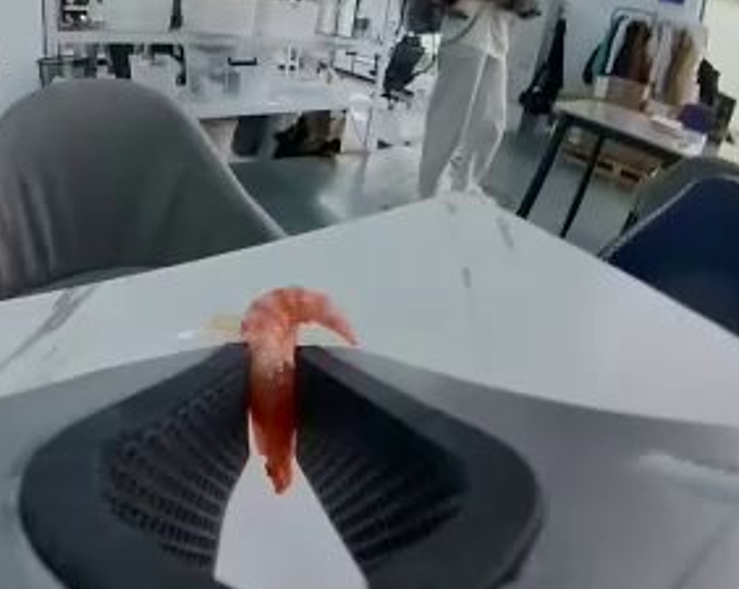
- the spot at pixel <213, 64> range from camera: 173 cm
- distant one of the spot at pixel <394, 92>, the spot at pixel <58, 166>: the spot at pixel <394, 92>
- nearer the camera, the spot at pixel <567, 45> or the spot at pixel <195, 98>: the spot at pixel <195, 98>
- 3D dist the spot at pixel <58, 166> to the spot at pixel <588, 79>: 497 cm
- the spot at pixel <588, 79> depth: 383 cm
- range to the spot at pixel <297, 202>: 210 cm
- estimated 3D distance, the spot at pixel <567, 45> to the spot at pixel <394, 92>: 257 cm
